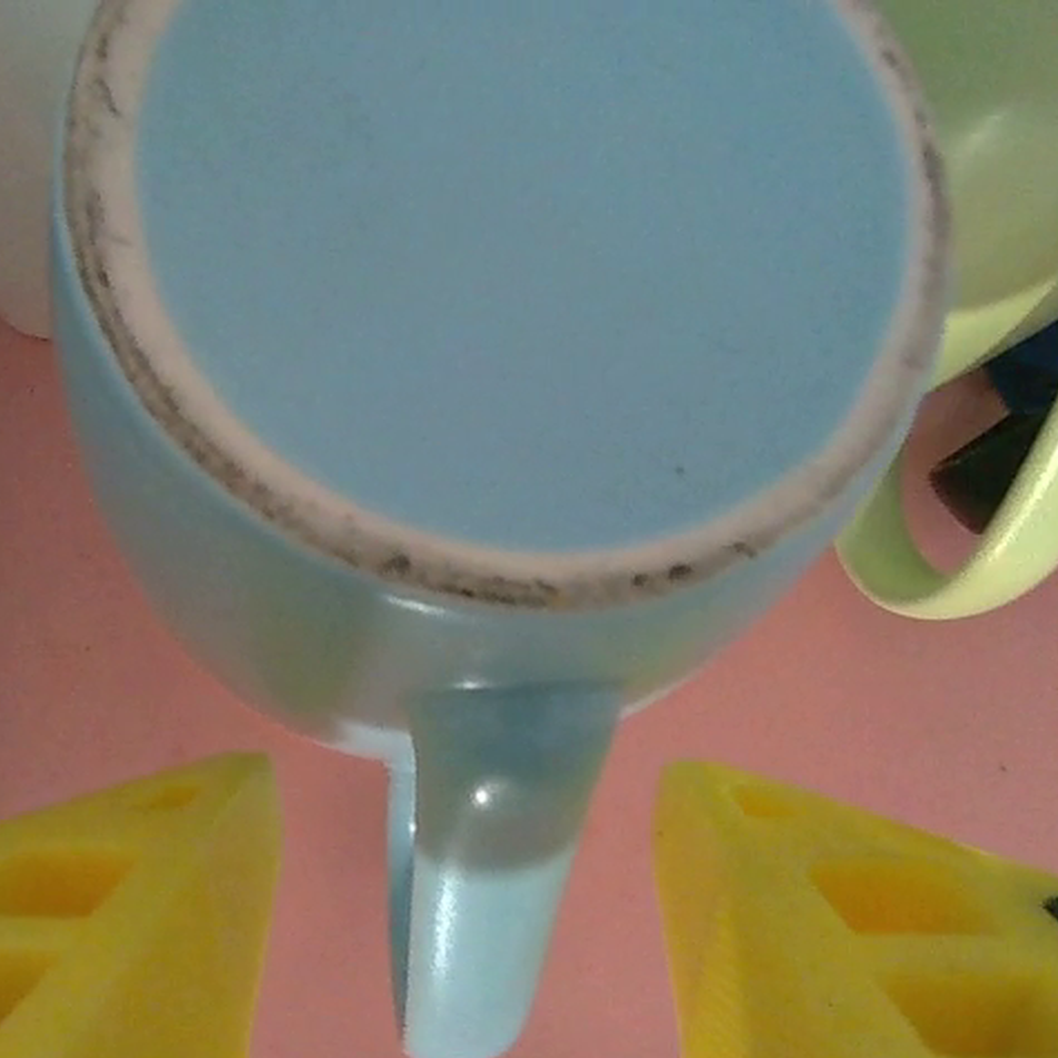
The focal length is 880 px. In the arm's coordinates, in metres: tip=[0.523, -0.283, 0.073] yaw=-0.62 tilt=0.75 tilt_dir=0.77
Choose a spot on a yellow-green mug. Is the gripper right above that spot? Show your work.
Yellow-green mug: pixel (1050, 90)
Spot straight below the gripper: (469, 802)
Error right in the picture ≈ 0.049 m
Error up in the picture ≈ 0.068 m
Picture right, in the arm's axes = (cos(yaw), sin(yaw)) = (cos(-0.62), sin(-0.62)) = (0.814, -0.581)
Picture up, in the arm's axes = (-sin(yaw), cos(yaw)) = (0.581, 0.814)
Move = error right × picture right + error up × picture up = 0.049 × (0.814, -0.581) + 0.068 × (0.581, 0.814) = (0.079, 0.027) m
Target = tip + move = (0.523, -0.283) + (0.079, 0.027) = (0.602, -0.256) m
Length of the move = √(0.079² + 0.027²) = 0.083 m
Lined up (within 0.02 m)? 0.083 ≥ 0.02, so no
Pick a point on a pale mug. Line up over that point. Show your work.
Pale mug: pixel (500, 332)
Spot straight below the gripper: (469, 802)
Error right in the picture ≈ -0.008 m, after correcting for the viewing angle (in raw pixels, the point is right of the landing spot)
Error up in the picture ≈ 0.031 m
Picture right, in the arm's axes = (cos(yaw), sin(yaw)) = (cos(-0.62), sin(-0.62)) = (0.814, -0.581)
Picture up, in the arm's axes = (-sin(yaw), cos(yaw)) = (0.581, 0.814)
Move = error right × picture right + error up × picture up = -0.008 × (0.814, -0.581) + 0.031 × (0.581, 0.814) = (0.011, 0.030) m
Target = tip + move = (0.523, -0.283) + (0.011, 0.030) = (0.534, -0.253) m
Length of the move = √(0.011² + 0.030²) = 0.032 m
Lined up before moving (within 0.02 m)? 0.032 ≥ 0.02, so no
